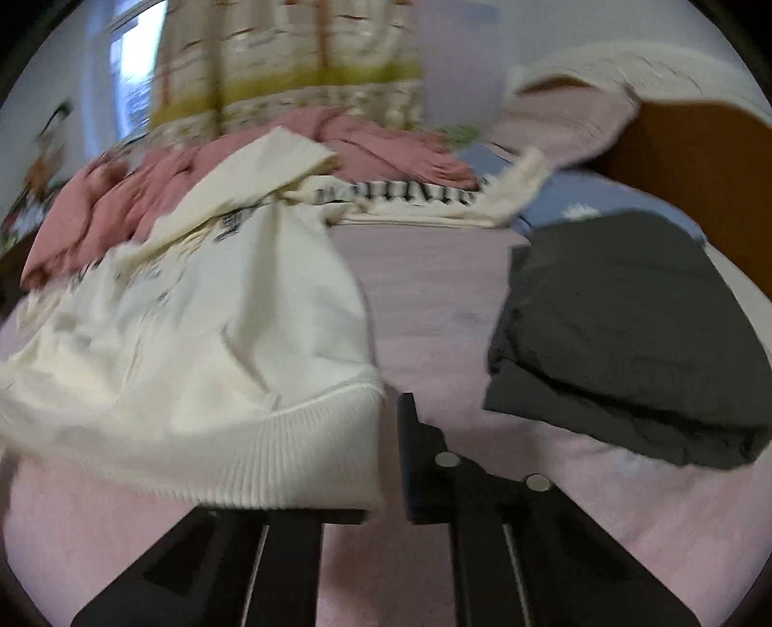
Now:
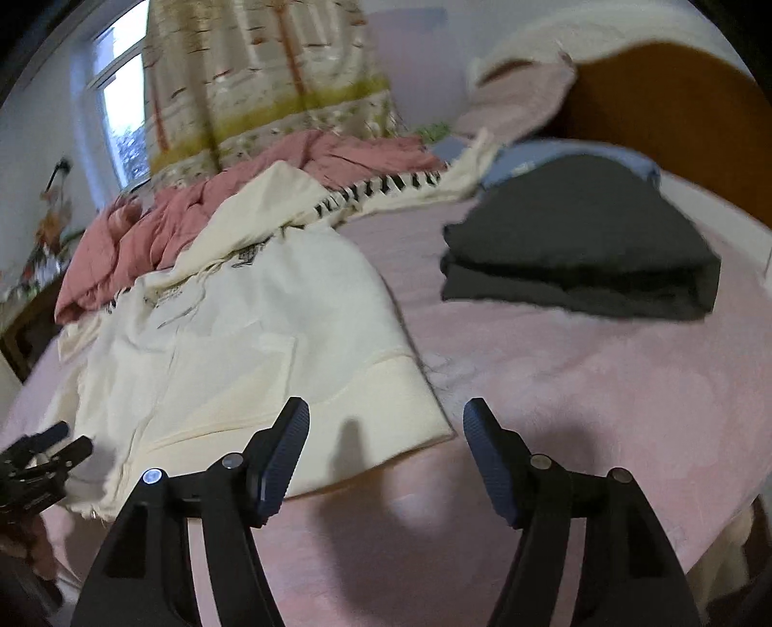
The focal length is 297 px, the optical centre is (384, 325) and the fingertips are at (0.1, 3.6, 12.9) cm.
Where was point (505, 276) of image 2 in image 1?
[573, 395]
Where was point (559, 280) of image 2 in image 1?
[631, 410]
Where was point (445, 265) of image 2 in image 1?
[497, 358]
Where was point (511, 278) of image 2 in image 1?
[579, 399]
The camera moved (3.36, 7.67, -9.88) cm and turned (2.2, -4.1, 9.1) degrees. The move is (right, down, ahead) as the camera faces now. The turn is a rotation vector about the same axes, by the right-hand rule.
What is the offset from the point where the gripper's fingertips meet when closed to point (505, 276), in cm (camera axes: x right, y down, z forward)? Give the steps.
In image 1: (573, 395)
Lens distortion: too large to triangulate
Depth ≈ 24.8 cm
Right of the camera ≈ 10.8 cm
Down from the camera ≈ -4.4 cm
Offset = (right, down, depth) - fingertips = (10.8, -4.4, 24.8) - (0.1, 3.6, 12.9) = (10.7, -8.0, 11.9) cm
Between the fingers? no
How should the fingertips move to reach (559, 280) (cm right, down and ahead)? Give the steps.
In image 1: (631, 410)
Lens distortion: too large to triangulate
Depth ≈ 22.3 cm
Right of the camera ≈ 15.1 cm
Down from the camera ≈ -3.8 cm
Offset = (right, down, depth) - fingertips = (15.1, -3.8, 22.3) - (0.1, 3.6, 12.9) = (15.0, -7.4, 9.4) cm
Between the fingers? no
